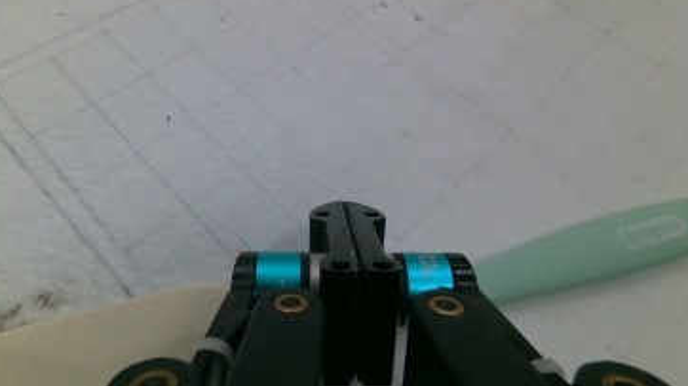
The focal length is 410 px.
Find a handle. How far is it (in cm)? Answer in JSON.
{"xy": [586, 248], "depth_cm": 12.2}
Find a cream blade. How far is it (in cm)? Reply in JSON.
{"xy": [92, 343], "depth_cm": 8.6}
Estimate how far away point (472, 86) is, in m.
0.15
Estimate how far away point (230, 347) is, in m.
0.07
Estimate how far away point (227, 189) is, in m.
0.12
